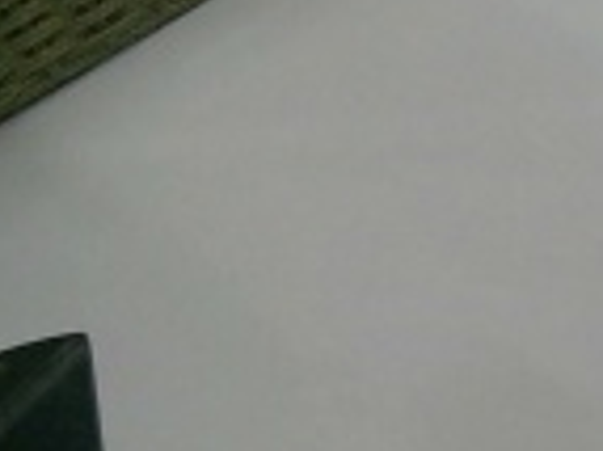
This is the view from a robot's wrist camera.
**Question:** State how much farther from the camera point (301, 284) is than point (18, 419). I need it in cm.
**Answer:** 22.7

